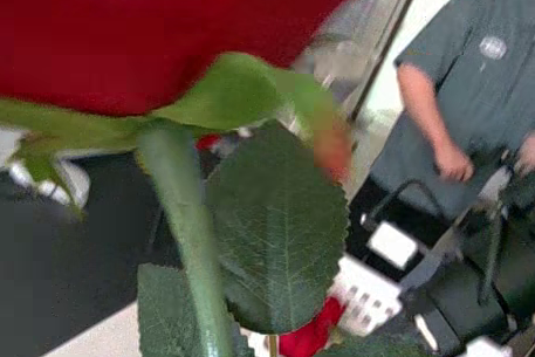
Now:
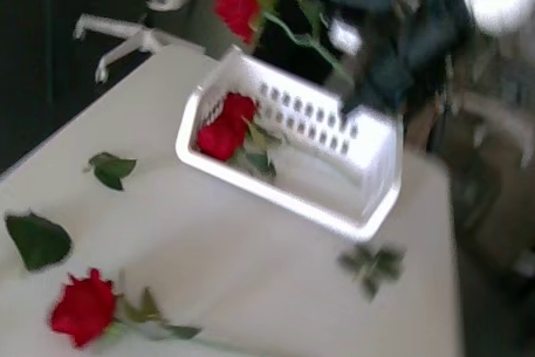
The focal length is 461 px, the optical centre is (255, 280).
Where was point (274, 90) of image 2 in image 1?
[364, 293]
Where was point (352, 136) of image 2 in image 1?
hidden
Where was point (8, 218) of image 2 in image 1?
out of view
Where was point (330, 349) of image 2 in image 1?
out of view
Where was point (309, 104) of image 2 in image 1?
hidden
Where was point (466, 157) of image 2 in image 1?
out of view
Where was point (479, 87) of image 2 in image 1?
out of view
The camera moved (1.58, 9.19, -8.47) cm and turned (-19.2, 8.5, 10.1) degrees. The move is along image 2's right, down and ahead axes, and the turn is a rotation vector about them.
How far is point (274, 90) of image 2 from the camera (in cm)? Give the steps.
Same point in image 1: (364, 293)
Lens distortion: small
Without the rotation = (364, 293) rotated by (19.2, -8.5, -10.1) degrees = (284, 122)
Disparity in y = 122 - 90 = 32 px
Pixels from centre = 122 - 280 = -158 px
Depth = (focal length * move down - pixels from centre * move ahead) / disparity = (461 * 9.19 - (-158) * (-8.47)) / 32 = (4236.59 - 1338.26) / 32 = 2898.33 / 32 = 90.6 cm
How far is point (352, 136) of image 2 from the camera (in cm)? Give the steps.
Same point in image 1: hidden, so can't triangulate
Estimated depth: about 93.0 cm
